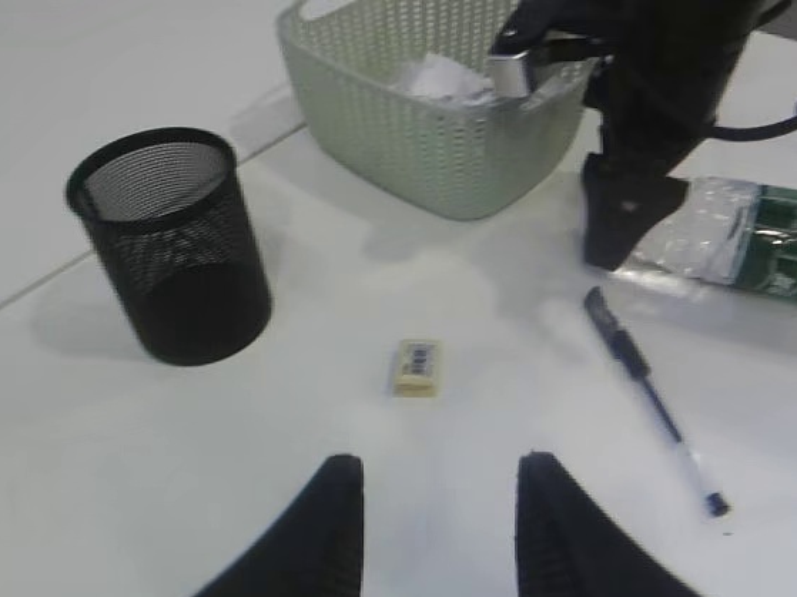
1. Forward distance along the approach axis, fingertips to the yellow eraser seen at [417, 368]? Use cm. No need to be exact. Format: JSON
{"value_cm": 24}
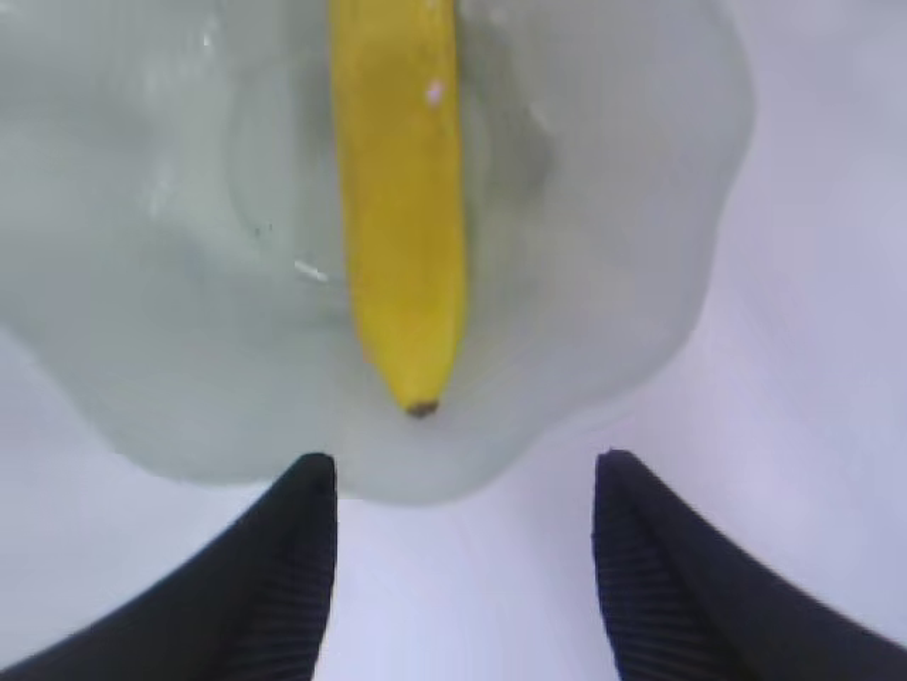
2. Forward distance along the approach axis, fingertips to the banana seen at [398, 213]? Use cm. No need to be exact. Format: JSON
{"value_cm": 10}
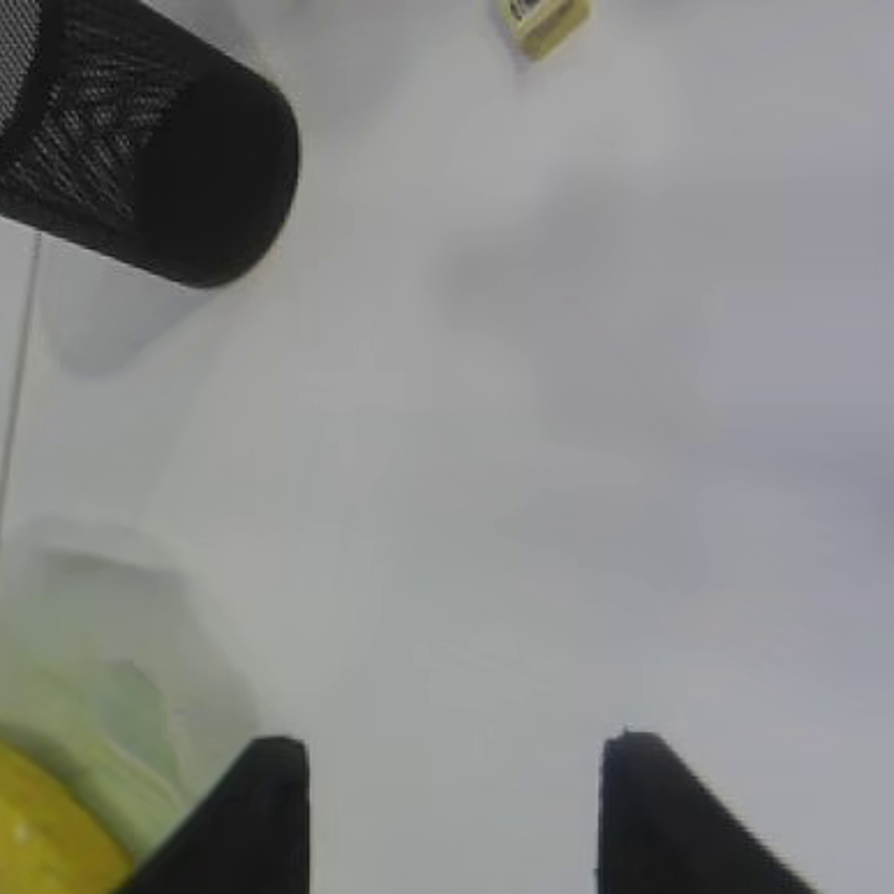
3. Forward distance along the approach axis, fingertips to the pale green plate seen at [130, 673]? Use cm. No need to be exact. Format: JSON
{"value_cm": 27}
